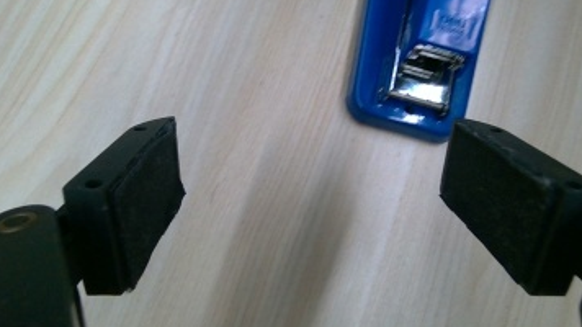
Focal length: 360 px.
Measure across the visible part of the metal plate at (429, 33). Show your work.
Actual size ~ 4.9 cm
Opposite edges: (364, 17), (480, 45)
Apparent size = sqrt((480 - 364)**2 + (45 - 17)**2) = 119 px
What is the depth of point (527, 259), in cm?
7.4
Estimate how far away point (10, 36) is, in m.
0.154
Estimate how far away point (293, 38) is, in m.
0.161
